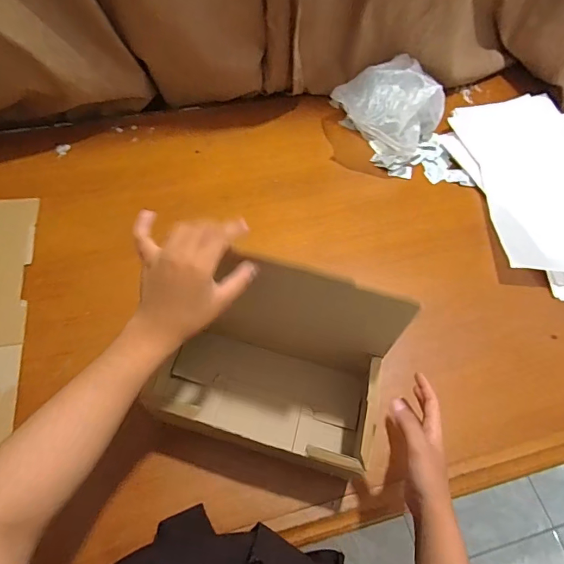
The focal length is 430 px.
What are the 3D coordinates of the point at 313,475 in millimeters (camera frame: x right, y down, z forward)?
(40, 249, 552)

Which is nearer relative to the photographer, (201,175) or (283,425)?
(283,425)

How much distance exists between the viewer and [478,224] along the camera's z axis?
745 mm

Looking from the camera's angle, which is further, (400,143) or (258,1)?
(400,143)

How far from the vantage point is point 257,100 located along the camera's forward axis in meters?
0.886

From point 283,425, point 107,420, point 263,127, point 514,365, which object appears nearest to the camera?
point 107,420

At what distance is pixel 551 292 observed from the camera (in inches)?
27.64

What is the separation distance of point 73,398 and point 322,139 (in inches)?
26.13

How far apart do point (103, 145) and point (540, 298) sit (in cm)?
80.3

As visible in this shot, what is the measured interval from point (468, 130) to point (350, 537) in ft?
3.217

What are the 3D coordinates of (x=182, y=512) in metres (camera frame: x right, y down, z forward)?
(-0.117, 0.270, 0.497)

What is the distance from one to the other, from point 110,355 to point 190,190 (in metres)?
0.456

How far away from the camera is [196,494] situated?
1.687 ft

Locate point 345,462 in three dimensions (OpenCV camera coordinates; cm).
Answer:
(6.8, 19.7, 46.8)

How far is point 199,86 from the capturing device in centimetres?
80.2

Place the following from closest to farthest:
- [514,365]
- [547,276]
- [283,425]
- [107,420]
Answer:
1. [107,420]
2. [283,425]
3. [514,365]
4. [547,276]

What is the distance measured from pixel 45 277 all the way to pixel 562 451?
787 millimetres

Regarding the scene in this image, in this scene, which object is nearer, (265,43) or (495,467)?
(495,467)

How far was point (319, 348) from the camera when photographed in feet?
2.245

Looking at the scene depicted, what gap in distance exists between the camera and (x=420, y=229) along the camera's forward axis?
0.746 m

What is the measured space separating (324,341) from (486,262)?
295 millimetres

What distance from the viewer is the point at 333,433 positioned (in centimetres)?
57.3

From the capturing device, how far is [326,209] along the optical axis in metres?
0.757
